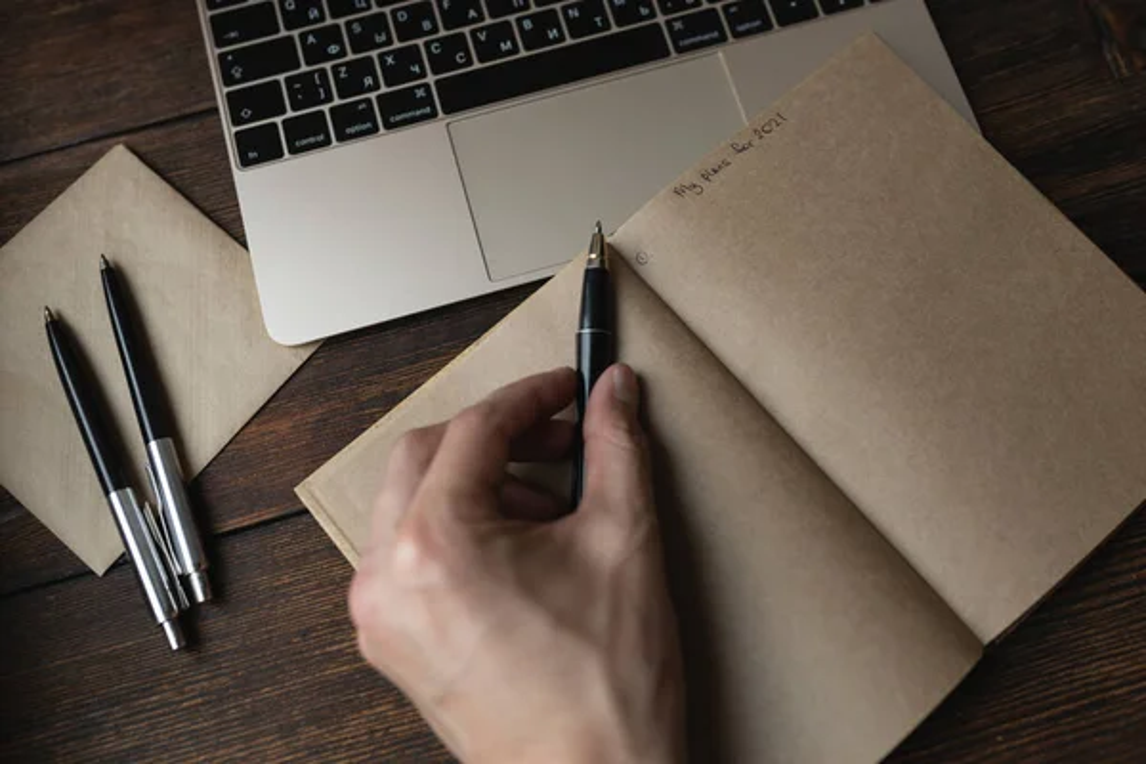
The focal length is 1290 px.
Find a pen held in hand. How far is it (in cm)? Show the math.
Position in the image: (591, 344)
Edge pixels: (575, 505), (598, 222)
Size in pixels = √((598 − 575)² + (505 − 222)²) = 284 px
Real size ≈ 10.0 cm
Depth = focal length × real size / size in pixels = 1290 × 10.0 / 284 = 45.4 cm
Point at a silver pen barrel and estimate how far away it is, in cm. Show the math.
Position in the image: (178, 516)
Edge pixels: (155, 440), (201, 602)
Size in pixels = √((201 − 155)² + (602 − 440)²) = 168 px
Real size ≈ 6.3 cm
Depth = focal length × real size / size in pixels = 1290 × 6.3 / 168 = 48.4 cm
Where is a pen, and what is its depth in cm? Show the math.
Position in the image: (157, 436)
Edge pixels: (104, 256), (203, 600)
Size in pixels = √((203 − 104)² + (600 − 256)²) = 358 px
Real size ≈ 13.3 cm
Depth = focal length × real size / size in pixels = 1290 × 13.3 / 358 = 47.9 cm
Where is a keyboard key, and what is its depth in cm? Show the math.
Position in the image: (551, 69)
Edge pixels: (438, 98), (663, 39)
Size in pixels = √((663 − 438)² + (98 − 39)²) = 233 px
Real size ≈ 9.2 cm
Depth = focal length × real size / size in pixels = 1290 × 9.2 / 233 = 50.9 cm
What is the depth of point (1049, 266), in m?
0.46
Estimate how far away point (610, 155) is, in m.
0.50
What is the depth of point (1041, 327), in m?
0.46
